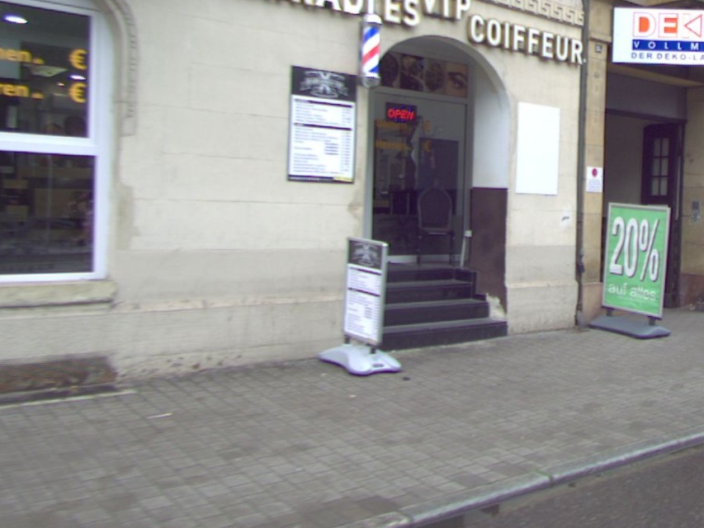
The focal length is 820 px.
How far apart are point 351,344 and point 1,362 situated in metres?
2.75

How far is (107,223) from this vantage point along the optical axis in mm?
6989

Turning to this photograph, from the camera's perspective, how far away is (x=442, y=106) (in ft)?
38.0

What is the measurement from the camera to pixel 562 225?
9577 mm

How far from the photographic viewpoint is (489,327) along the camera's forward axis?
8865 millimetres

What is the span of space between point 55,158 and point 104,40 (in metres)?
0.98

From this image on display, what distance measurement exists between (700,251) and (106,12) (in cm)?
863

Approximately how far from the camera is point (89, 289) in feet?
22.0

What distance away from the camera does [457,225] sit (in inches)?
445

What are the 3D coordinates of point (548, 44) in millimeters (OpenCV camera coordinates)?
(2267, -2441, 9168)

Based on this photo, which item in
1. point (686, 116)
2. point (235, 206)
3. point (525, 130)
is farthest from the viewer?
point (686, 116)

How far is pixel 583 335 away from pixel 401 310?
222cm

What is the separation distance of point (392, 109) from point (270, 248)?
15.9ft

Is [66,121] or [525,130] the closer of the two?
[66,121]

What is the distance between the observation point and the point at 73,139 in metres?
6.82

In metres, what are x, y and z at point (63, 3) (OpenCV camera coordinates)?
(-2.19, -1.94, 6.69)

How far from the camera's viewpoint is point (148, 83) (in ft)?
22.4

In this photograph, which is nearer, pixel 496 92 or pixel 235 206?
pixel 235 206

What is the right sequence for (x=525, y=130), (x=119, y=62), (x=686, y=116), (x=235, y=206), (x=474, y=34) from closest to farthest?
(x=119, y=62) → (x=235, y=206) → (x=474, y=34) → (x=525, y=130) → (x=686, y=116)

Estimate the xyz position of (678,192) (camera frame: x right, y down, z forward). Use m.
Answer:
(4.90, -1.02, 11.70)

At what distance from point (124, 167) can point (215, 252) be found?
100 centimetres

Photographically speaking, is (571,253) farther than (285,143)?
Yes

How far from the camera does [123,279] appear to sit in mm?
6869
